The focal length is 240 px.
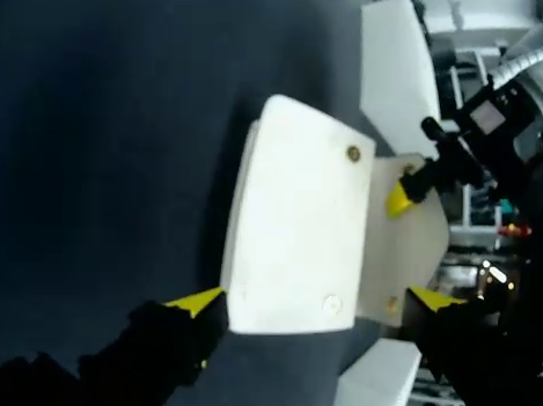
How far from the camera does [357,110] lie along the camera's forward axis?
0.448m

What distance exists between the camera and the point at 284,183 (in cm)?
18.8

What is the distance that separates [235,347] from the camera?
0.236 m

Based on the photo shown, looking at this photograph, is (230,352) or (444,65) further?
(444,65)

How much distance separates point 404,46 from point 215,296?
0.564m

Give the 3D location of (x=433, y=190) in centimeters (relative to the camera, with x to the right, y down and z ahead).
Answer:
(16.0, -1.3, 20.7)

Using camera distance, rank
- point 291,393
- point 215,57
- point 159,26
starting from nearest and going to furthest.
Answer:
point 159,26
point 215,57
point 291,393

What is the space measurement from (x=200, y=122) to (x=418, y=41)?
0.550 m

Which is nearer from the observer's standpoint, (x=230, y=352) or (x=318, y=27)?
(x=230, y=352)

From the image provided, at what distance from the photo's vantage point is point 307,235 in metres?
0.194

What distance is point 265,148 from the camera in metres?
0.182

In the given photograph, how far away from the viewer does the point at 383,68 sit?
427mm

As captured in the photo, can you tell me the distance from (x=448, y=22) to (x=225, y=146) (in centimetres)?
341.2

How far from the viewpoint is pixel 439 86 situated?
2.602 metres

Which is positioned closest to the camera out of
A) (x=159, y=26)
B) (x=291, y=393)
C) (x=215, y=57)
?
(x=159, y=26)

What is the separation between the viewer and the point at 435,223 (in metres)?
0.199

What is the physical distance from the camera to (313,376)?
0.351m

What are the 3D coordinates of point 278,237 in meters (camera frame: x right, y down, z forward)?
(0.005, 0.026, 0.183)

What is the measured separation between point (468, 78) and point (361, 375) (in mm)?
3751

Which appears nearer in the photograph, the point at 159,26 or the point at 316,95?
the point at 159,26

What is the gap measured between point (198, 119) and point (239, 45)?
101 mm

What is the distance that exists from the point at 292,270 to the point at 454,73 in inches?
129.87

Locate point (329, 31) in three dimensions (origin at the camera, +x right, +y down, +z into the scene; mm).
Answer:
(92, -317, 364)
